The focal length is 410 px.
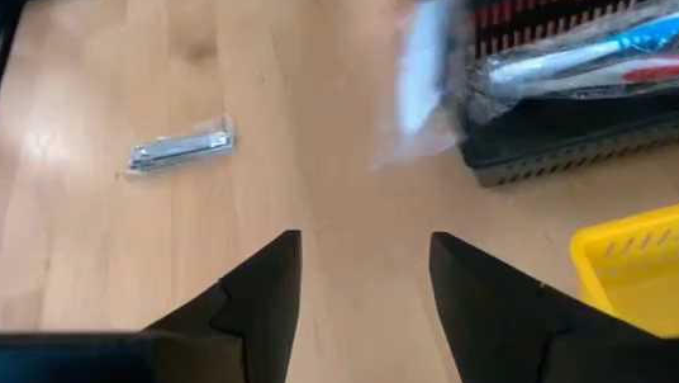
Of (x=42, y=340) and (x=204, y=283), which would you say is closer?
(x=42, y=340)

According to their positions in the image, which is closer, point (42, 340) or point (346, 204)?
point (42, 340)

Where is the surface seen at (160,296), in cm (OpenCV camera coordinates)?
(-11.0, 6.4, 25.0)

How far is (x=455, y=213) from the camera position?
0.232 meters

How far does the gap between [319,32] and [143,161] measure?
0.549ft

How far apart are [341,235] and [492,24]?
0.510ft

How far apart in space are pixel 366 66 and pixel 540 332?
0.261 metres

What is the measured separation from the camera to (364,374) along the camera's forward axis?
20.5 cm

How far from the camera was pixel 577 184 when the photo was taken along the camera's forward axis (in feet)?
0.734

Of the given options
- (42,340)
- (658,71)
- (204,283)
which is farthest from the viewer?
(204,283)

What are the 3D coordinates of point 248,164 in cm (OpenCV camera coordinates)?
(-6.2, -1.9, 28.1)

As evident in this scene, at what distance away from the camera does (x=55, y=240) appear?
0.950 feet

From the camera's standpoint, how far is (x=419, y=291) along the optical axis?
21.7 centimetres

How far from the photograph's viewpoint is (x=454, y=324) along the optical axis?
0.300 ft

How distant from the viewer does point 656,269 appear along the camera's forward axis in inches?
7.49

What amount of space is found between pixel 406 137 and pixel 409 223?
59mm

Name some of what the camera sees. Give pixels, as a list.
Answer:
- black basket [587,131]

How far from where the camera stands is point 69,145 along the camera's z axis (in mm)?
332
